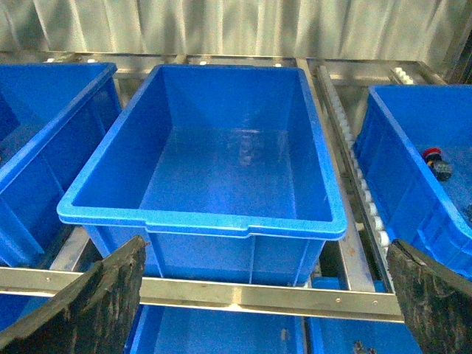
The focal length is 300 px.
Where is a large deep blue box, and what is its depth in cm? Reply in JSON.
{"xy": [212, 167], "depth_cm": 67.8}
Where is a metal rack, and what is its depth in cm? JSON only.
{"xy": [361, 262], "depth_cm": 46.8}
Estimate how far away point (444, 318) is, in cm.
7.5
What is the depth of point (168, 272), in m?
0.446
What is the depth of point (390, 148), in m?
0.552
